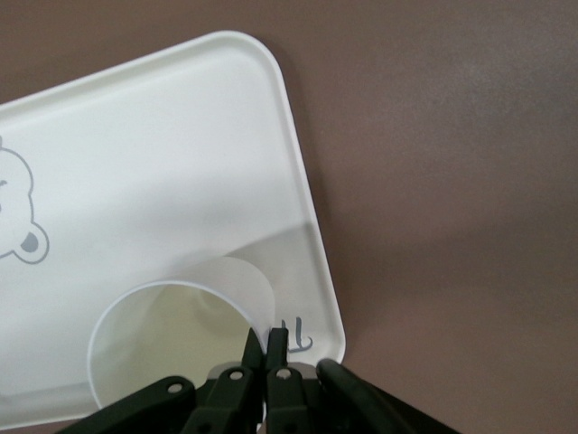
What depth would a depth sensor at the camera report for point (x=412, y=14)?
[1] 7 inches
[2] 21 inches
[3] 12 inches
[1]
What depth would a depth sensor at the camera report for point (x=276, y=100)?
[1] 4 inches
[2] 37 inches
[3] 8 inches
[4] 17 inches
[3]
What depth would a depth sensor at the camera report for point (x=344, y=284)?
[1] 9 inches
[2] 19 inches
[1]
What depth would a depth sensor at the camera report for point (x=539, y=361)?
[1] 21 inches
[2] 5 inches
[3] 13 inches
[4] 8 inches
[4]
